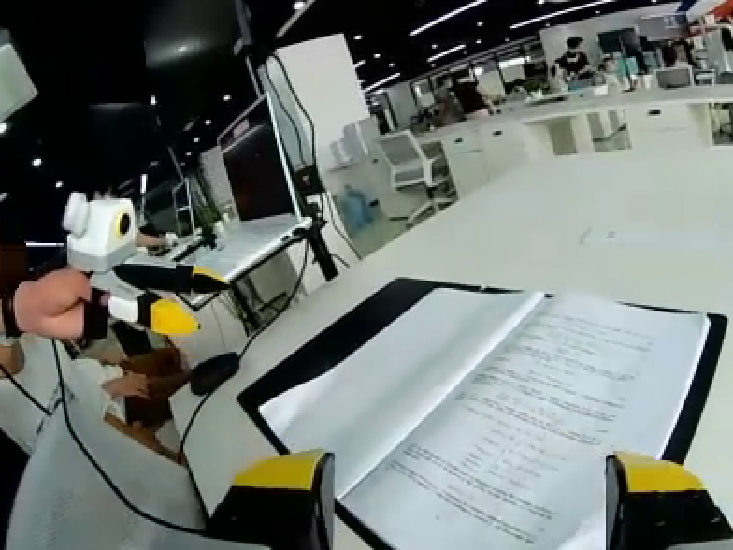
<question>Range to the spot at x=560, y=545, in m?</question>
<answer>0.158 m</answer>
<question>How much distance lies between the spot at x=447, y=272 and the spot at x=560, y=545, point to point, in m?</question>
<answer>0.457 m</answer>
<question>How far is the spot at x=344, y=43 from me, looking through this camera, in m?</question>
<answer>4.638 m</answer>
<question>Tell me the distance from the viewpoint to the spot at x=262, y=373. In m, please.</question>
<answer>0.538 m</answer>
